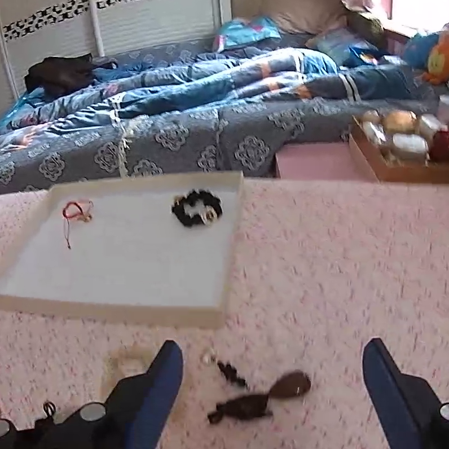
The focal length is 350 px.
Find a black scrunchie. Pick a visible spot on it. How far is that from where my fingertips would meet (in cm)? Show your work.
Where the fingertips would meet: pixel (274, 348), depth ≈ 12.9 cm
Black scrunchie: pixel (211, 214), depth ≈ 44.8 cm
Forward = object depth − fingertip depth = 44.8 − 12.9 = 31.9 cm
Right of the fingertips ≈ -7.9 cm
Down from the fingertips ≈ -8.6 cm
Distance = √(forward² + right² + down²) = √(31.9² + (-7.9)² + (-8.6)²) = 34.0 cm
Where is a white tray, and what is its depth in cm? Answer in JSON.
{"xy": [133, 264], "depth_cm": 40.3}
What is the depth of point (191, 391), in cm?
28.6
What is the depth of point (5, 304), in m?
0.339
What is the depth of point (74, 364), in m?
0.301
